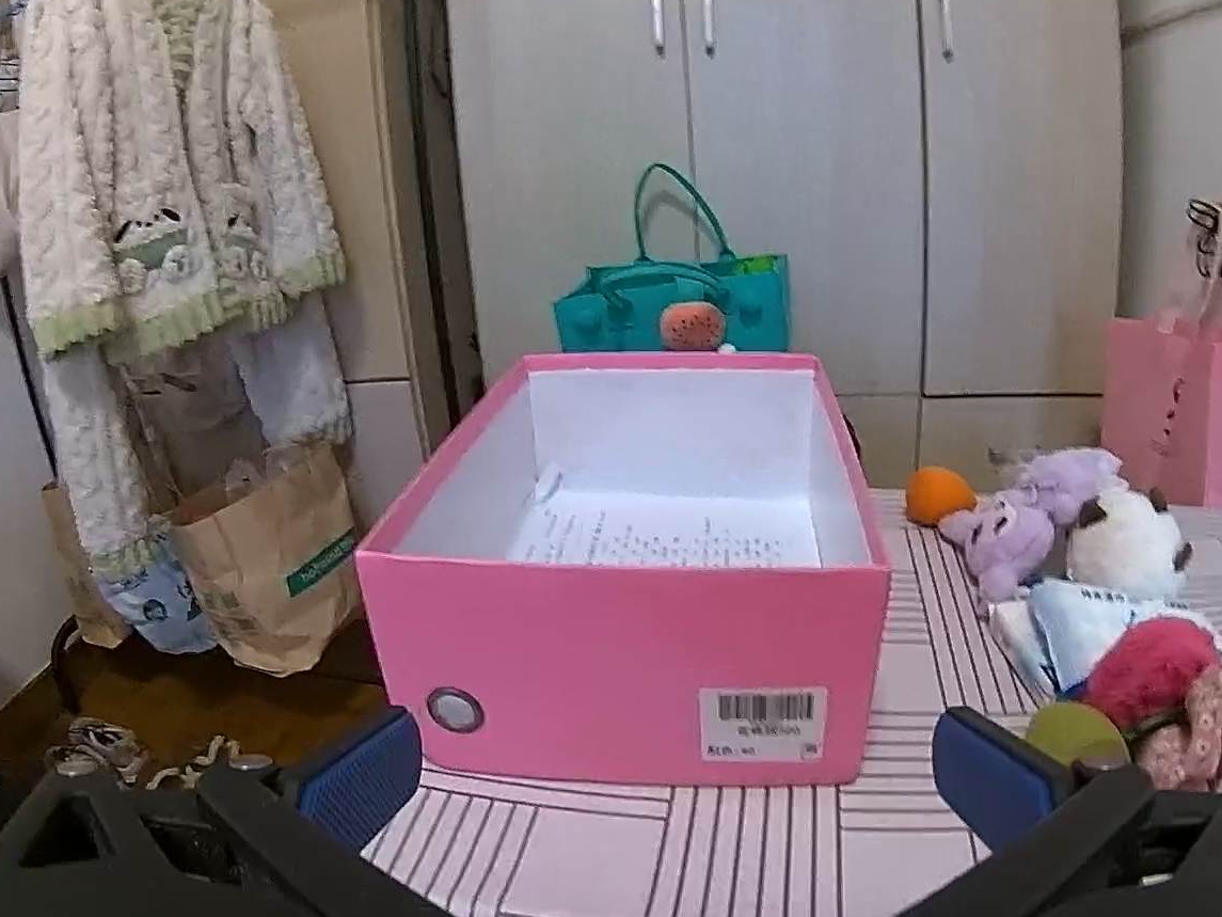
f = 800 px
Let's figure out how wide the open pink box is. Roughly is fine. Tell me briefly.
About 20 centimetres across.
Camera distance of the open pink box? Roughly is fine. Tell me briefly.
About 30 centimetres from the camera.
